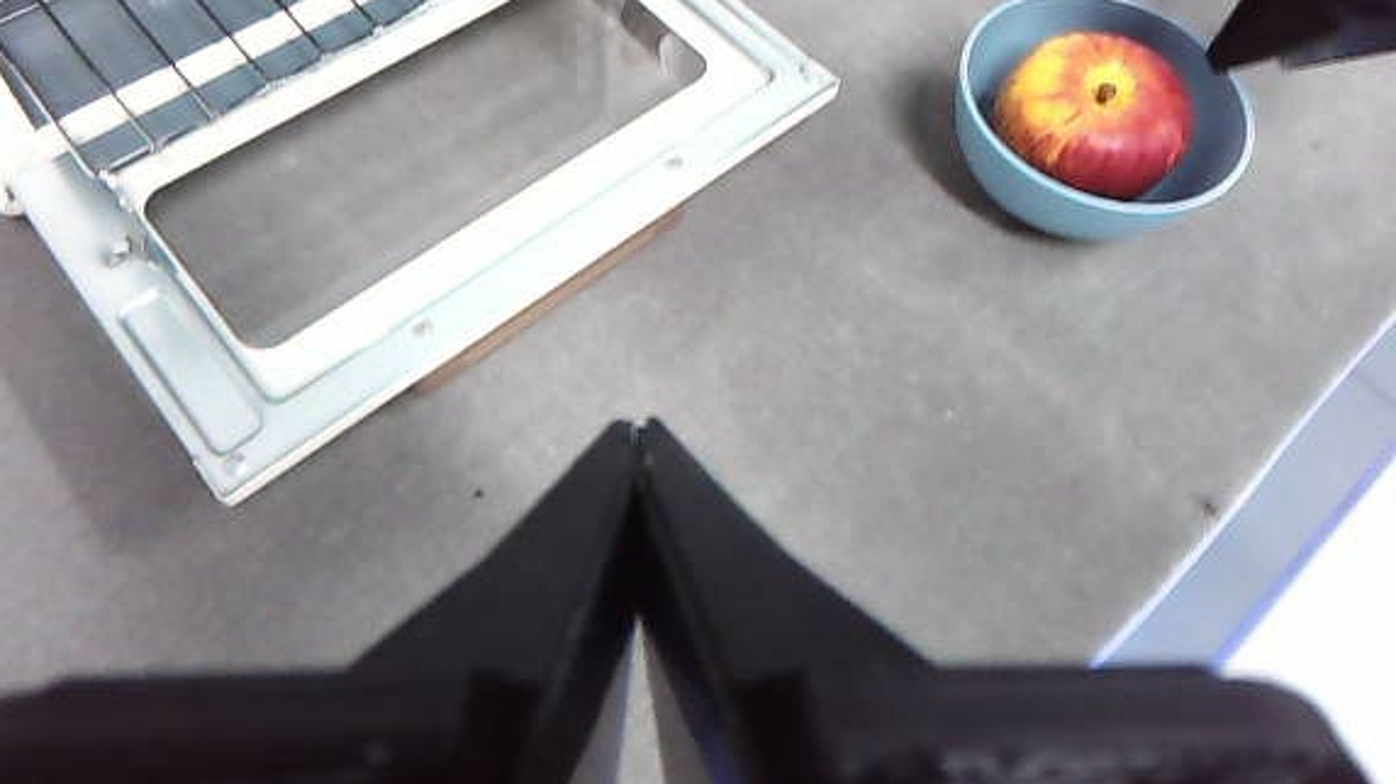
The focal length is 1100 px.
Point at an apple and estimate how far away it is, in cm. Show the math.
Location: (1095, 110)
Edges: (1019, 63), (1177, 158)
Span in the image = sqrt((1177 - 1019)^2 + (158 - 63)^2) = 184 px
Real span: about 7.4 cm
Depth = focal length * real span / span in the image = 1100 * 7.4 / 184 = 44.2 cm
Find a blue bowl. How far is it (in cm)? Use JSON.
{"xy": [1002, 37], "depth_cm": 48.7}
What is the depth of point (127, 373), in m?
0.428
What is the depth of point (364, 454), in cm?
41.6
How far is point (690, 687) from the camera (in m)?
0.089
